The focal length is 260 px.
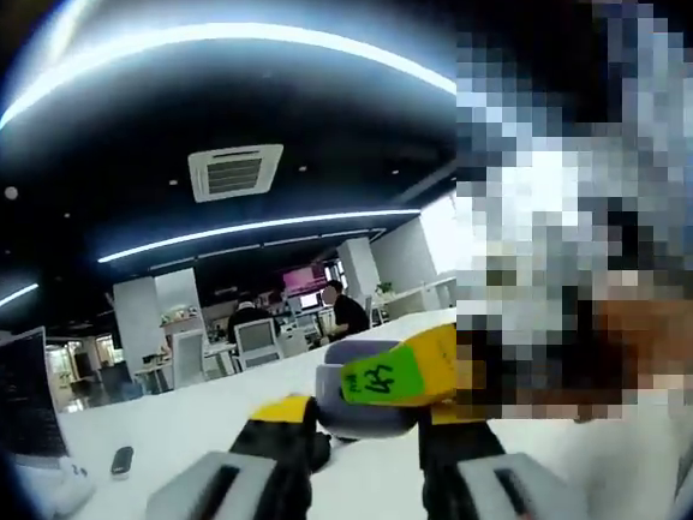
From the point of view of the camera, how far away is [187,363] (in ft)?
4.163

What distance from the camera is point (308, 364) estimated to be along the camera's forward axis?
0.819 m

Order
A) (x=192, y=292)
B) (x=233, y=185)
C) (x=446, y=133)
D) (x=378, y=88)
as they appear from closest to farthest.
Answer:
1. (x=378, y=88)
2. (x=233, y=185)
3. (x=446, y=133)
4. (x=192, y=292)

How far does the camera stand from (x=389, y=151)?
314.1cm

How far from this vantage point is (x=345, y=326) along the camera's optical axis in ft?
8.753

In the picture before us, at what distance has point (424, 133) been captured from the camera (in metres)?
2.880

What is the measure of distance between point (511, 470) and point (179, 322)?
4.126 metres

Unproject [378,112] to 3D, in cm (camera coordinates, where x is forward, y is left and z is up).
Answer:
(233.1, -31.0, 156.4)

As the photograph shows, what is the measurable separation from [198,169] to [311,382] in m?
2.272

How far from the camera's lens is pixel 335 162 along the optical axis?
3.065 meters

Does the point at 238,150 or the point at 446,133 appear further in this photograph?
the point at 446,133

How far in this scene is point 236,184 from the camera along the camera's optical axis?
251.5 cm

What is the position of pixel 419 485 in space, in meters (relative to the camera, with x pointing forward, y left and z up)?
(0.147, -0.060, -0.195)

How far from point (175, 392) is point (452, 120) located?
360.4 cm

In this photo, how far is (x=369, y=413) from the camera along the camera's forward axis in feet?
0.295

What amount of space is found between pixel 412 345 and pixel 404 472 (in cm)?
19.3

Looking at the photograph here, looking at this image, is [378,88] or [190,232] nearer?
[378,88]

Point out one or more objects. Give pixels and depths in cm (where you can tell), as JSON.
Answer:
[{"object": "white desk", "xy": [156, 418]}, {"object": "grey-blue case", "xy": [333, 396], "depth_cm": 9.8}]
